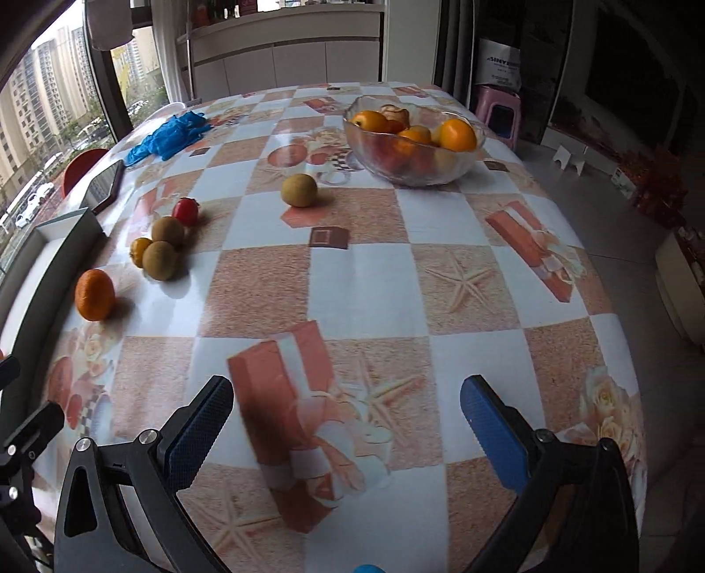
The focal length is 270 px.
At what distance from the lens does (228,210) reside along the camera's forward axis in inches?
7.75

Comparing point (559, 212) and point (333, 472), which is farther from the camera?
point (559, 212)

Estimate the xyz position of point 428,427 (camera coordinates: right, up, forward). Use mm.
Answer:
(38, -58, 112)

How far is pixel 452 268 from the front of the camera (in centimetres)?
16.1

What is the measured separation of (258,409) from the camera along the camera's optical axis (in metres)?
0.117

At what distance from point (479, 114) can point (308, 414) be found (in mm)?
1718

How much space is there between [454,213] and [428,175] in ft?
0.117

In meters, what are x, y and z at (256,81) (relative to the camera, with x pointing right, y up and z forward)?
(-0.504, 1.242, 1.090)

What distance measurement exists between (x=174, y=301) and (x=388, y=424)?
0.478 ft

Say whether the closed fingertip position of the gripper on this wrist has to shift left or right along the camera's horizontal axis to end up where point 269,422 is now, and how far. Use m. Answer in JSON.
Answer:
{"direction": "left", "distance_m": 0.036}

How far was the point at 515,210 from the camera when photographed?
7.58 inches

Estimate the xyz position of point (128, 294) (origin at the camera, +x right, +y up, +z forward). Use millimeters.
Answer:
(-161, 5, 153)

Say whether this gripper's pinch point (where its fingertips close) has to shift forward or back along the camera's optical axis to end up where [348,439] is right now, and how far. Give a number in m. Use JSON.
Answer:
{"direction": "back", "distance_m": 0.019}

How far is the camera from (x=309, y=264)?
0.535 feet

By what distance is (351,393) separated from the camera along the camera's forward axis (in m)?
0.122

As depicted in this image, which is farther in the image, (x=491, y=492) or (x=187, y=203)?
(x=187, y=203)

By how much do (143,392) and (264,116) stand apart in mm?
392

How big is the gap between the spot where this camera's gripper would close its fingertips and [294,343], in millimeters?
32

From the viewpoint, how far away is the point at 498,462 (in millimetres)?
68

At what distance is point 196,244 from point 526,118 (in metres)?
2.315

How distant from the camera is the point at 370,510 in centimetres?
9.2

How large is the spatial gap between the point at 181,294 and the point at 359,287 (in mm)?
114

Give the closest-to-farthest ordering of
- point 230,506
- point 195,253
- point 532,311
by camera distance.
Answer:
point 230,506 → point 532,311 → point 195,253

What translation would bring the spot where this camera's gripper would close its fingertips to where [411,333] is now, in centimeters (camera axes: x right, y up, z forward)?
(3.3, 2.0, 0.9)

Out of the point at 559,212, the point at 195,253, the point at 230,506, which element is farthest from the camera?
the point at 559,212

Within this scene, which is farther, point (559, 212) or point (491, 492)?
point (559, 212)

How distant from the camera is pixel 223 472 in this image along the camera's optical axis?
98 millimetres
